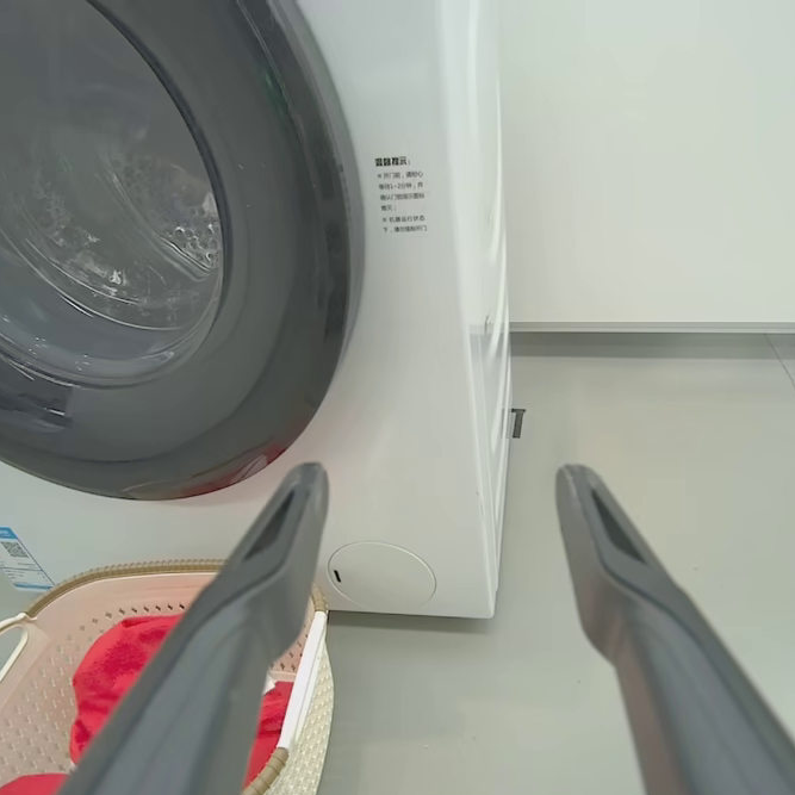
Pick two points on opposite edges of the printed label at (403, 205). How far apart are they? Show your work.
Real size ≈ 4.1 cm
Opposite edges: (398, 155), (406, 234)
Size in pixels = √((406 - 398)² + (234 - 155)²) = 79 px
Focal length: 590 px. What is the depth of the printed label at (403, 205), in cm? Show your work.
Distance from the camera = focal length · real size / size in pixels = 590 · 4.1 / 79 = 30.6 cm
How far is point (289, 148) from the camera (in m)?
0.292
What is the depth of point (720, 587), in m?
0.545
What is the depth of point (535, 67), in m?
0.763
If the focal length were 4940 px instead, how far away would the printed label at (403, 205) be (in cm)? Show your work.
Distance from the camera = focal length · real size / size in pixels = 4940 · 4.1 / 79 = 256.4 cm
